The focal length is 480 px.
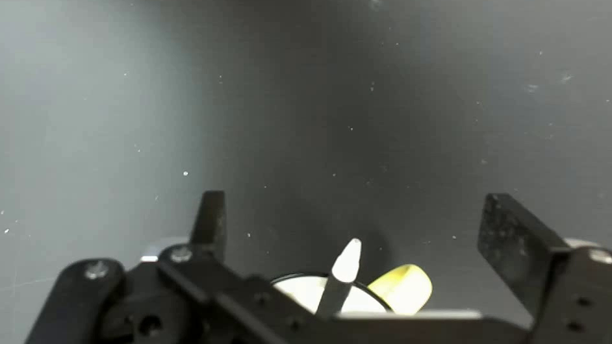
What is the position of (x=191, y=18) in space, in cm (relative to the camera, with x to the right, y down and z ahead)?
(-8.5, -11.4, 34.4)

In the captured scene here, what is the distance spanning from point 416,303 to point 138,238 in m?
0.176

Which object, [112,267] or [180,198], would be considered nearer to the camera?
[112,267]

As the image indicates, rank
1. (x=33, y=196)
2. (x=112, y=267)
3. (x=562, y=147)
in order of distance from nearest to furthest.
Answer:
(x=112, y=267) → (x=33, y=196) → (x=562, y=147)

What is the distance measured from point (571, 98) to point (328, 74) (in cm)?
17.4

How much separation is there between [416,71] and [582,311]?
0.906 ft

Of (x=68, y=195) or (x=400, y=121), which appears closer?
(x=68, y=195)

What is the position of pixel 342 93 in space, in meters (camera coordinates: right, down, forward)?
(0.026, -0.056, 0.341)

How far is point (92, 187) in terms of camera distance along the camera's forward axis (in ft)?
1.014

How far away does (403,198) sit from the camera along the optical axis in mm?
327

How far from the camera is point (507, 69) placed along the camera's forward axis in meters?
0.357

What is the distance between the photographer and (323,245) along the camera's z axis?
315 mm

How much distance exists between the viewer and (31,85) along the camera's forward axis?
0.321 m

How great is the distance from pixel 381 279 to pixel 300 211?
0.068 metres

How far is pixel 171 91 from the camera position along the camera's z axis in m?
0.329

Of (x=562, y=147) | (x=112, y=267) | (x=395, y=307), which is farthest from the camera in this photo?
(x=562, y=147)

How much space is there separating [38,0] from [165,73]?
0.115m

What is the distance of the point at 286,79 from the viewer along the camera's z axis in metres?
0.340

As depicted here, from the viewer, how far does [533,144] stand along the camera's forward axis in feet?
1.133

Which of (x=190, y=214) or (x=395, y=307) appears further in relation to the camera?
(x=190, y=214)

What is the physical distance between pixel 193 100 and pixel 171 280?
0.791 feet

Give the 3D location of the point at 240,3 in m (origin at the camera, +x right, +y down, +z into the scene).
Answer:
(-0.050, -0.127, 0.351)

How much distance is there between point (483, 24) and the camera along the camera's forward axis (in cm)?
36.5
